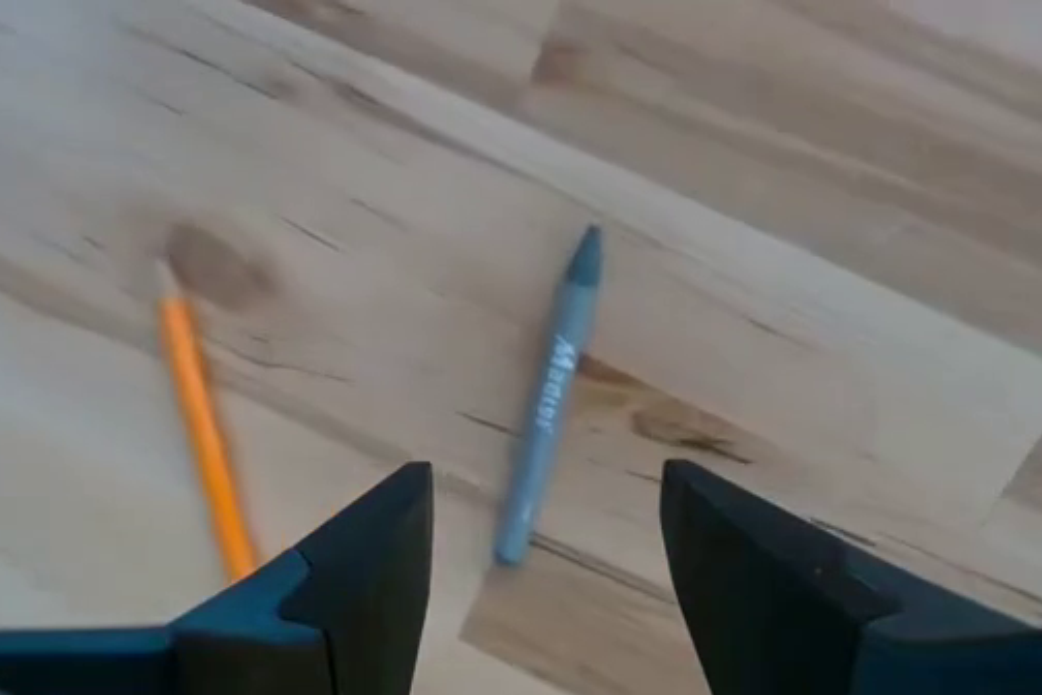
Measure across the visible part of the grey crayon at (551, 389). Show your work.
Real span ≈ 8.9 cm
Edges: (505, 563), (596, 226)
Apparent span = √((596 − 505)² + (563 − 226)²) = 349 px
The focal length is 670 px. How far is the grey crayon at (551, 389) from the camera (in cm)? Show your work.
Depth = focal length × real span ÷ apparent span = 670 × 8.9 ÷ 349 = 17.1 cm
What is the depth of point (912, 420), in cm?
15.9
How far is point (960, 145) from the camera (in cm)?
14.7
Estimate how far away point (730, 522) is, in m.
0.082
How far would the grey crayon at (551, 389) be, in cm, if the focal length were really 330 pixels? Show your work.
Depth = focal length × real span ÷ apparent span = 330 × 8.9 ÷ 349 = 8.4 cm
